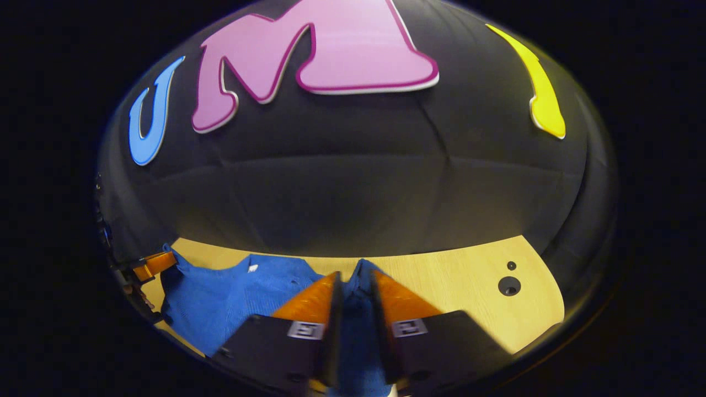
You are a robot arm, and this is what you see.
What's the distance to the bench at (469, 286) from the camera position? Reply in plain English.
Maybe 0.227 m.
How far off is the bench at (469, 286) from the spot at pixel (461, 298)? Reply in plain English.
I get 0.033 m.
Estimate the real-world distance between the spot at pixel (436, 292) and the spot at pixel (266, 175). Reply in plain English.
Somewhere around 0.337 m.
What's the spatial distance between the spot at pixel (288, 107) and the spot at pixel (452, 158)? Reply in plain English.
Close to 0.211 m.
